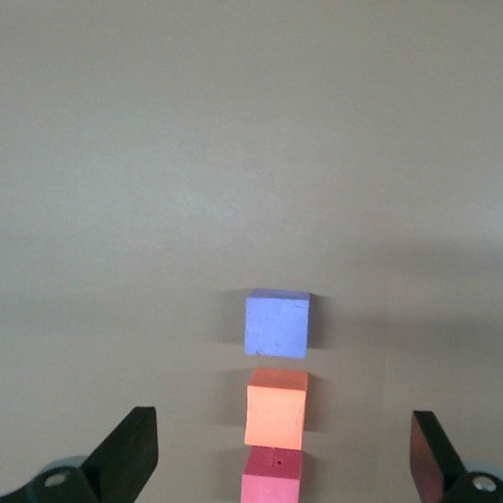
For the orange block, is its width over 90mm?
No

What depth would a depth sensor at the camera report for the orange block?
438mm

